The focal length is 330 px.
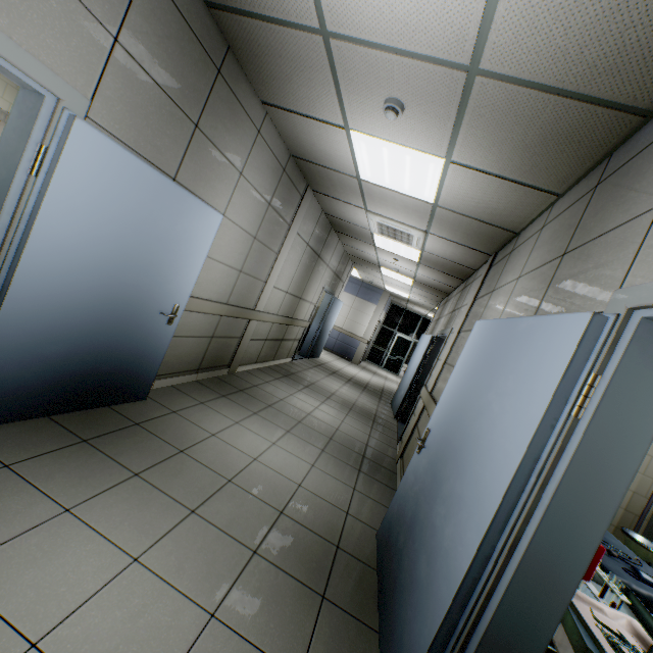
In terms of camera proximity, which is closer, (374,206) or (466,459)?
(466,459)

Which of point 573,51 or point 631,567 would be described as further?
point 631,567

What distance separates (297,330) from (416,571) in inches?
253

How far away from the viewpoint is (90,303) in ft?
7.86

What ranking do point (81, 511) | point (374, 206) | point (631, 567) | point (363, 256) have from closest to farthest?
1. point (81, 511)
2. point (631, 567)
3. point (374, 206)
4. point (363, 256)

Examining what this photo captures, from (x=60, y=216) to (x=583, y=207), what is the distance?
11.0ft

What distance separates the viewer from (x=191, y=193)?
9.37ft

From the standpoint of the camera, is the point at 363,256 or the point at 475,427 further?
the point at 363,256

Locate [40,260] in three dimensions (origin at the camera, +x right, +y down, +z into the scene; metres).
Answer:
(-1.75, -0.40, 2.00)

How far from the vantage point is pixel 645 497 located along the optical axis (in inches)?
161

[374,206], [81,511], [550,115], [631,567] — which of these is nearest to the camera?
[81,511]

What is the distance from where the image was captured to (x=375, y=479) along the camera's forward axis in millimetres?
3941

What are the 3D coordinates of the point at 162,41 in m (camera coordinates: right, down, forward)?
(-1.12, -1.95, 2.23)

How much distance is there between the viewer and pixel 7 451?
2.05m

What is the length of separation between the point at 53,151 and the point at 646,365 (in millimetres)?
3042

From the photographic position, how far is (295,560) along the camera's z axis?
220 cm

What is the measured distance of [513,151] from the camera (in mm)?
2467

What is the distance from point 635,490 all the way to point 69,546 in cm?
584

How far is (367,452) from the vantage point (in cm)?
466

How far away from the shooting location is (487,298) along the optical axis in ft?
12.7

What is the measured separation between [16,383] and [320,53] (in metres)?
3.10

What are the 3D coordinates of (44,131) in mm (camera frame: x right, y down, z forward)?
(-1592, -1103, 1843)

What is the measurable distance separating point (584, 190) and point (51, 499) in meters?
3.95
